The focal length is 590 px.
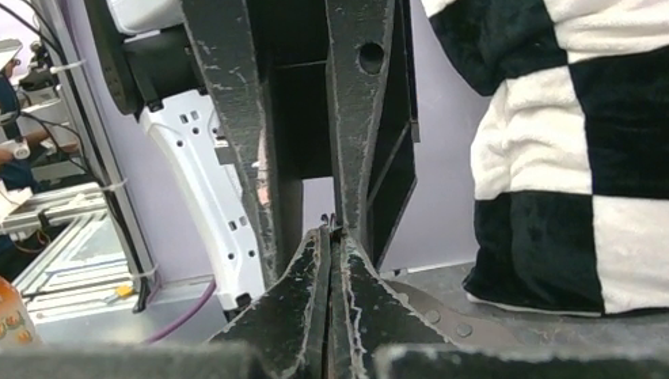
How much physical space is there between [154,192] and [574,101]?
1.865 ft

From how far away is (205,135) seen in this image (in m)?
0.52

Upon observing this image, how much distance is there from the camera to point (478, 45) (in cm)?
63.2

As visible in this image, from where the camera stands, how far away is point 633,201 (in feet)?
1.89

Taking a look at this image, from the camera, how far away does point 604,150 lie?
578mm

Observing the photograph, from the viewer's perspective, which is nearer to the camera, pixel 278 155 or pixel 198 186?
pixel 278 155

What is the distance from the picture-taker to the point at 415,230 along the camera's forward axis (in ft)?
2.81

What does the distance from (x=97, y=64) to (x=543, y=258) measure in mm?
603

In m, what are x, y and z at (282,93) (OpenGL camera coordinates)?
(-0.016, 0.030, -0.183)

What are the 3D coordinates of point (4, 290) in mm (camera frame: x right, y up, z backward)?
(-372, -113, -663)

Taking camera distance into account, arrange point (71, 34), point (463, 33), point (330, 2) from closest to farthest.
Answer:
point (330, 2) < point (463, 33) < point (71, 34)

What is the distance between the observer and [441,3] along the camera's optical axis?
638 mm

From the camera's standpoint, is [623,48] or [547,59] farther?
[547,59]

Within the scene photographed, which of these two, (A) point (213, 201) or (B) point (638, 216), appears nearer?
(A) point (213, 201)

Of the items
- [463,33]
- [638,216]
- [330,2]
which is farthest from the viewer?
[463,33]

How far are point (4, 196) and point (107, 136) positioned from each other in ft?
2.33

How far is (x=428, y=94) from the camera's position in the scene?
2.573 feet

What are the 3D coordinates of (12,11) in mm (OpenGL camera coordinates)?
(-403, 223, -729)

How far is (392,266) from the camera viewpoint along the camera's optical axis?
881 mm

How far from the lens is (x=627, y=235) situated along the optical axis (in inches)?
22.97

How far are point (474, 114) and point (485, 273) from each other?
229 mm

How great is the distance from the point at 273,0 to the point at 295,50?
16mm

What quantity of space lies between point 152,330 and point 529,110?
553mm
